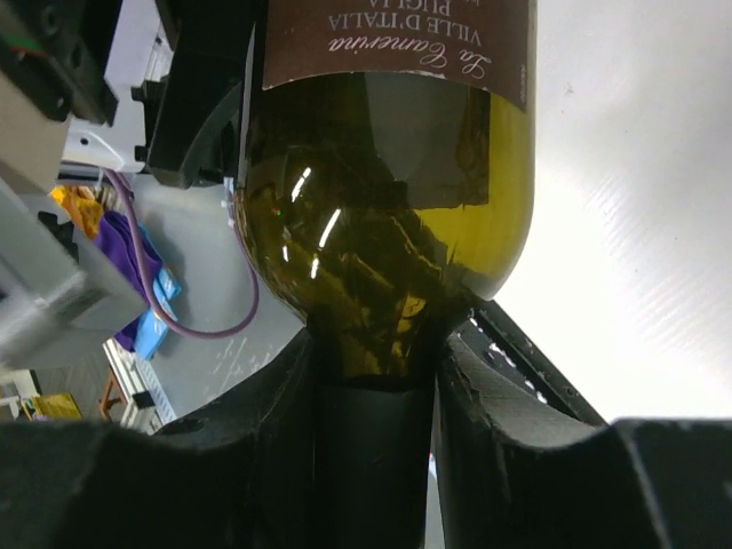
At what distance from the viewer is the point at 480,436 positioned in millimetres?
72

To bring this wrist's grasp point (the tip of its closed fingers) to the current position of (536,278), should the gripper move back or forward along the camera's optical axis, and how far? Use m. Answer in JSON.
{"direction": "forward", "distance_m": 0.195}

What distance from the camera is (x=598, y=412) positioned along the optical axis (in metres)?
0.32

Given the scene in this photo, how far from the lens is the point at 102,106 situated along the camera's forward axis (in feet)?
0.44

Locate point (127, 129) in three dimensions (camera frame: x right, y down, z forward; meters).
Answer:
(-0.190, -0.115, 0.399)

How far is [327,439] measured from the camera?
0.361 feet

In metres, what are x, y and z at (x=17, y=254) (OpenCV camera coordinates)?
(-0.060, -0.003, 0.087)

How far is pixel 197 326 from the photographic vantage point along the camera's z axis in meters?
0.66

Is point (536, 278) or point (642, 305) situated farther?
point (536, 278)

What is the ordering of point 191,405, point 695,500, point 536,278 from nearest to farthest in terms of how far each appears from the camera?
point 695,500, point 536,278, point 191,405

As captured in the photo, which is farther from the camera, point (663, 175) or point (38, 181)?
point (663, 175)

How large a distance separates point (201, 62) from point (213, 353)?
1.734ft

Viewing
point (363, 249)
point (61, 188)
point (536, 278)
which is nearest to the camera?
point (363, 249)

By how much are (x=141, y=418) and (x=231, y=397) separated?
30.28 inches

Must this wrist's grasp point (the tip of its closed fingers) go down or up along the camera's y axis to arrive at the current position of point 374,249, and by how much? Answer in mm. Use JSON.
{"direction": "up", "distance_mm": 22}

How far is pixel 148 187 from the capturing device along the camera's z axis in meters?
0.73

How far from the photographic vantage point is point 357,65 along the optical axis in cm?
9.7

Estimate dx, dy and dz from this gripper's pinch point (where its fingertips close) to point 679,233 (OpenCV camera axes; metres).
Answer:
(0.182, -0.041, 0.134)

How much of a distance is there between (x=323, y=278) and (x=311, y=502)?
52 millimetres

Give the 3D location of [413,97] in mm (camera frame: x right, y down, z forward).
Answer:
(9, -34, 96)

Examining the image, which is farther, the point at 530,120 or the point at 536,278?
the point at 536,278

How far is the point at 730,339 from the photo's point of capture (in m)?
0.27

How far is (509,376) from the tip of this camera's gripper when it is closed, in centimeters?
24.6

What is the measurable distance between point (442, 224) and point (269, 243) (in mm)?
37

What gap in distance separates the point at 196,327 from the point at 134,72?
367 mm

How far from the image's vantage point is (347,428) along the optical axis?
0.353 feet

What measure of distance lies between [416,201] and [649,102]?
0.871 ft
